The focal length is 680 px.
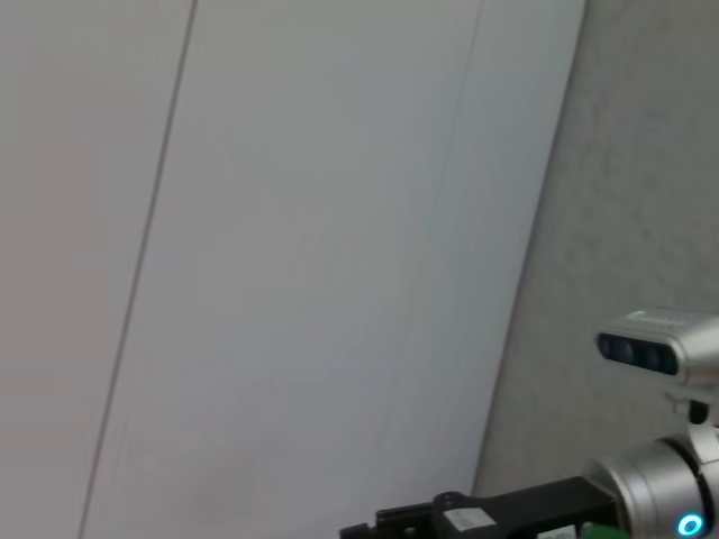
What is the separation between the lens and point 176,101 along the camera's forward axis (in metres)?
0.375

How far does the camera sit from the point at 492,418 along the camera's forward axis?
737 mm

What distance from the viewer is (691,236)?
60.8 cm

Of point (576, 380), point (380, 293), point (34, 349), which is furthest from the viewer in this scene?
point (576, 380)

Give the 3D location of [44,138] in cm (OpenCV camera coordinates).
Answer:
(-14.0, -6.1, 31.4)

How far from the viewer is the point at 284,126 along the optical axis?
440 mm

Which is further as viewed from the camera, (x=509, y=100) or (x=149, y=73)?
(x=509, y=100)

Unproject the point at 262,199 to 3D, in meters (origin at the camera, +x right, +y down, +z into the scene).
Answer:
(-0.058, -0.048, 0.443)

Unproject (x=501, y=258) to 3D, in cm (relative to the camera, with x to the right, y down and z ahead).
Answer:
(15.5, -1.4, 71.0)

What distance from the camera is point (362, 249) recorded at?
0.532 metres

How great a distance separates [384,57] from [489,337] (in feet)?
1.130

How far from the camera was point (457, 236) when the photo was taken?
0.636m

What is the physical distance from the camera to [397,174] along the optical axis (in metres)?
0.544

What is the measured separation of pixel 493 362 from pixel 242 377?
1.197 feet

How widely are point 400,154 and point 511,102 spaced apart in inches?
6.93

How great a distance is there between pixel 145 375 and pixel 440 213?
309 mm

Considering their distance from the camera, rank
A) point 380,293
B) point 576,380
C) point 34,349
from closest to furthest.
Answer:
point 34,349 < point 380,293 < point 576,380

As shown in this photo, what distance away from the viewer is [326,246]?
0.502 metres

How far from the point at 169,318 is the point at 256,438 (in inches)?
5.28

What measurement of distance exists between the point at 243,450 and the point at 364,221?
0.627 feet

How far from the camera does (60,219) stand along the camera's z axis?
12.98 inches

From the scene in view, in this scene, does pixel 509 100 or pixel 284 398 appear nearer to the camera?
pixel 284 398
